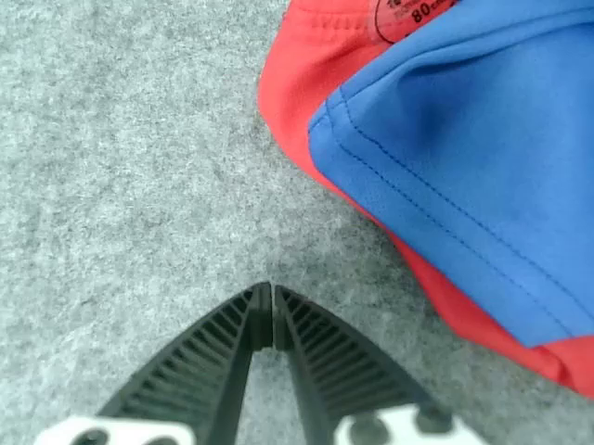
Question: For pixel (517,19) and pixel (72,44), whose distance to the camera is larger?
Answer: Pixel (72,44)

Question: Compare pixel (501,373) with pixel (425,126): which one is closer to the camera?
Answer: Pixel (425,126)

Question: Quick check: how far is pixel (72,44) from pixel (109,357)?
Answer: 12.3 cm

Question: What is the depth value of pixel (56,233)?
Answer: 15.4 cm

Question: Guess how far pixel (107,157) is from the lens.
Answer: 16.0 cm

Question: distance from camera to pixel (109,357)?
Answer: 14.5 cm

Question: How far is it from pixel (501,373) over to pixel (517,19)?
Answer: 11.2 cm

